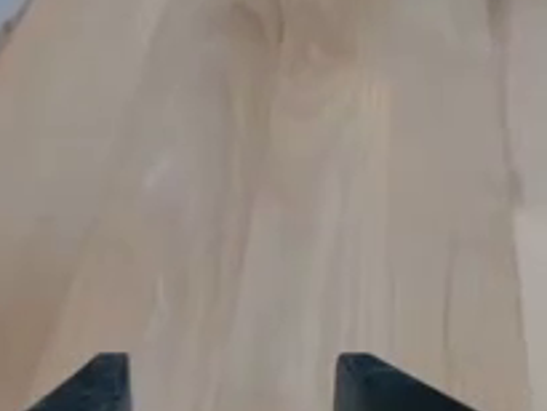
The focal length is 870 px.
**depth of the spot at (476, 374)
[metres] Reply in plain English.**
0.262 metres, roughly.

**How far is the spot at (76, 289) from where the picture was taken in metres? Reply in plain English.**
Depth: 0.229 metres.

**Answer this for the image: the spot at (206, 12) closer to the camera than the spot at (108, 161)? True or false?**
False.

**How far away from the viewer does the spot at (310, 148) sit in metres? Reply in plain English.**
It's 0.305 metres away.

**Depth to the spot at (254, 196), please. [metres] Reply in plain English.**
It's roughly 0.279 metres from the lens.

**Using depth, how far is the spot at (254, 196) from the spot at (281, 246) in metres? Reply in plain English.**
It's about 0.021 metres.

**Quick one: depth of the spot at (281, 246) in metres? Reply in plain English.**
0.268 metres from the camera.

